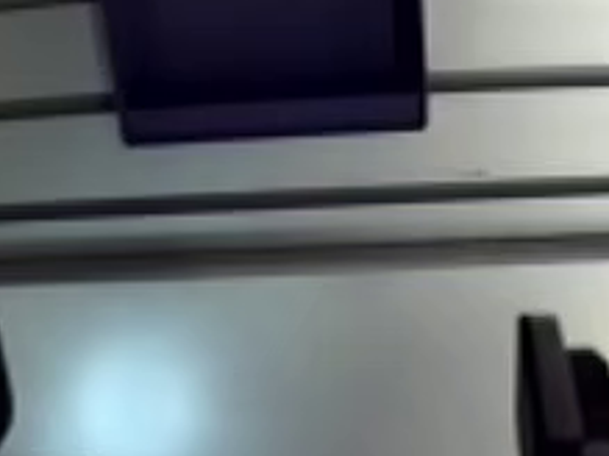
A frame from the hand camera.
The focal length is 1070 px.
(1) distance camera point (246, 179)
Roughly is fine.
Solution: The distance from the camera to point (246, 179) comes out to 18 inches.
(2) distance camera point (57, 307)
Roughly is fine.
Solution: The distance from the camera to point (57, 307) comes out to 20 inches.
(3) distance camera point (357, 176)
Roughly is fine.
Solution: The distance from the camera to point (357, 176) comes out to 18 inches.
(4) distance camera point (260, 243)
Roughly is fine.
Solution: The distance from the camera to point (260, 243) comes out to 19 inches.
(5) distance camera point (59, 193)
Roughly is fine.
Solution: The distance from the camera to point (59, 193) comes out to 19 inches.
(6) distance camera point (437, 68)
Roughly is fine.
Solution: The distance from the camera to point (437, 68) comes out to 17 inches.
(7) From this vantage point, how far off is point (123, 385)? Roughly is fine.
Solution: Point (123, 385) lies at roughly 20 inches from the camera.
